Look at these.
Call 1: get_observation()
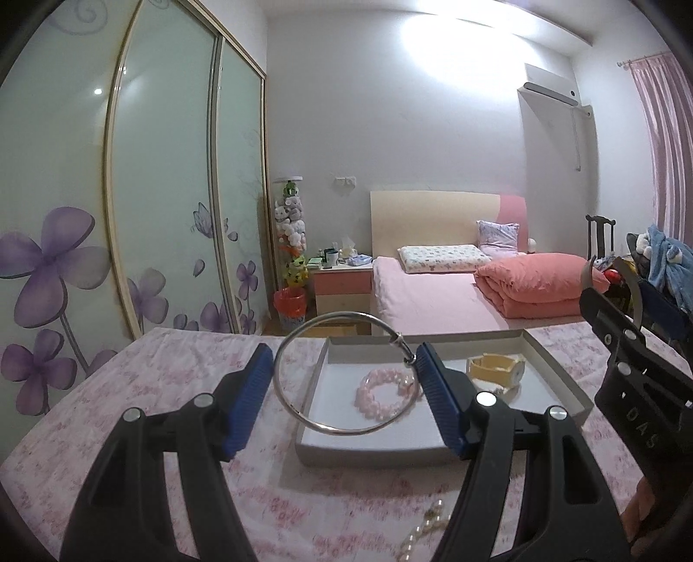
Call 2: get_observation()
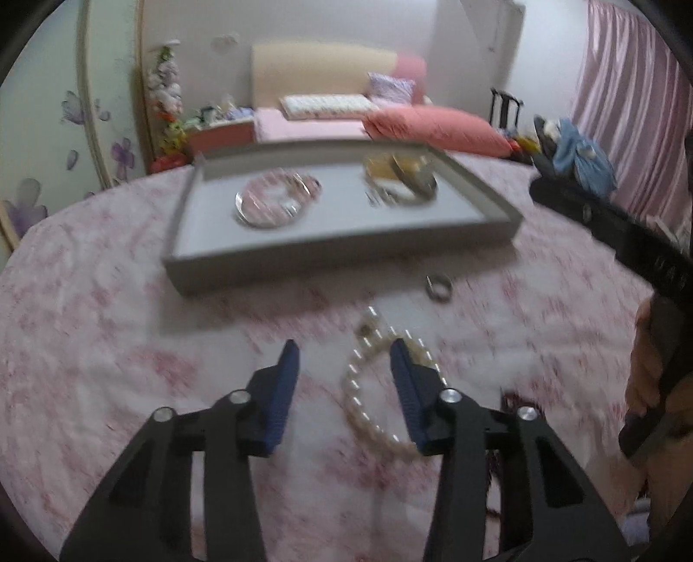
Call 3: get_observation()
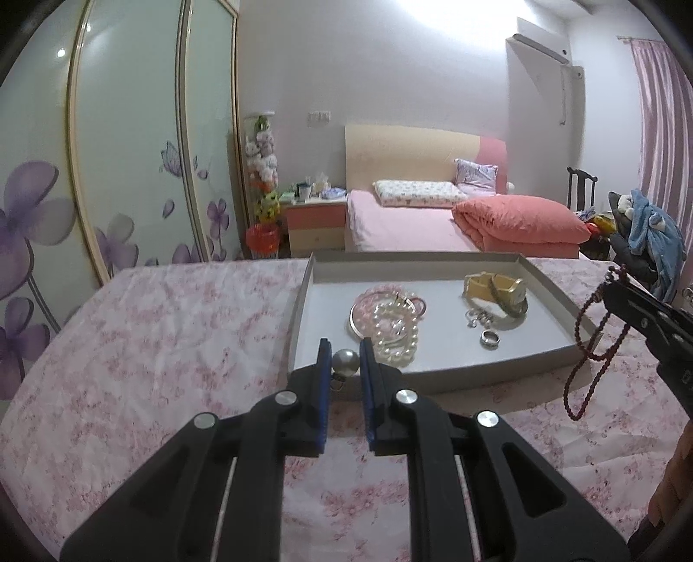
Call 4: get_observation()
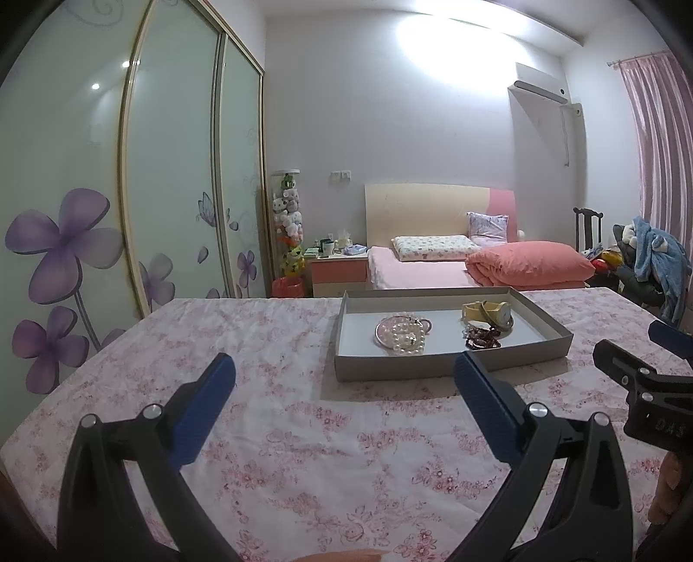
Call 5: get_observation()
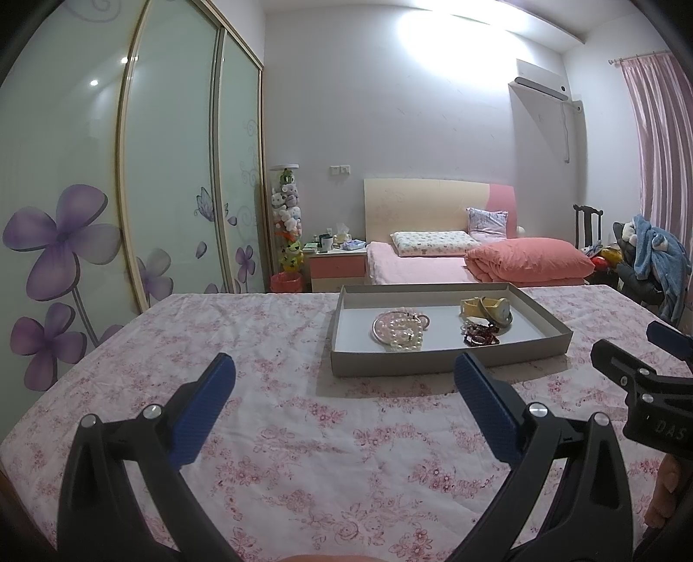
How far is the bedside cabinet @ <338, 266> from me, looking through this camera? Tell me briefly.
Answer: Somewhere near 2.08m.
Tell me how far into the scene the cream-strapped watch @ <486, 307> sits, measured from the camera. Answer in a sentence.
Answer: It's roughly 0.36m from the lens.
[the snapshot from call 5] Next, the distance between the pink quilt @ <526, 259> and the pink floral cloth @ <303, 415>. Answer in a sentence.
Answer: My estimate is 1.33m.
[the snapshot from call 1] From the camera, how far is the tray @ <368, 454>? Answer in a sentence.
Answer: Its depth is about 0.20m.
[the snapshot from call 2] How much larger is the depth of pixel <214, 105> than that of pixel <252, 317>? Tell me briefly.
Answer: Estimated 1.36m.
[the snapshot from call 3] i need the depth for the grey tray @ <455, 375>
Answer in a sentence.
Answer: That's 0.18m.
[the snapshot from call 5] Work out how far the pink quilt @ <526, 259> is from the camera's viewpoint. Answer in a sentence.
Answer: The depth is 1.12m.
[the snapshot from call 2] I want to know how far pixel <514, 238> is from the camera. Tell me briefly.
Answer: 0.26m.
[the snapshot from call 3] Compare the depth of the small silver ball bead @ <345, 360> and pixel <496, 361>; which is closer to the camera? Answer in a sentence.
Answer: It looks like the small silver ball bead @ <345, 360> is nearer.
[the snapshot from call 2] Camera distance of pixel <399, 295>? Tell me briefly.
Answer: About 0.19m.
